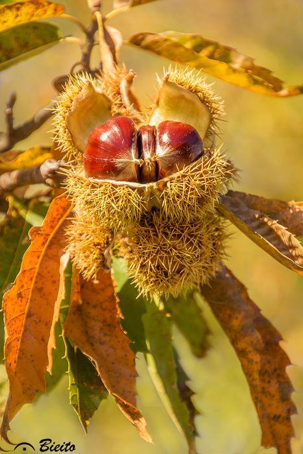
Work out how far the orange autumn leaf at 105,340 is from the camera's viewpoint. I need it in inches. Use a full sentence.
The orange autumn leaf at 105,340 has a depth from the camera of 13.8 in.
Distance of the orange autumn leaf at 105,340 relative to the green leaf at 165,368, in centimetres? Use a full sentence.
A string stretched from the green leaf at 165,368 to the orange autumn leaf at 105,340 would measure 4.8 cm.
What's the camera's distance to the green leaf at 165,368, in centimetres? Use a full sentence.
Along the camera's viewing axis, the green leaf at 165,368 is 38.8 cm out.
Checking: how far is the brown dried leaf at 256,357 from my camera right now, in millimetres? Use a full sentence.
The z-distance from the camera to the brown dried leaf at 256,357 is 384 mm.
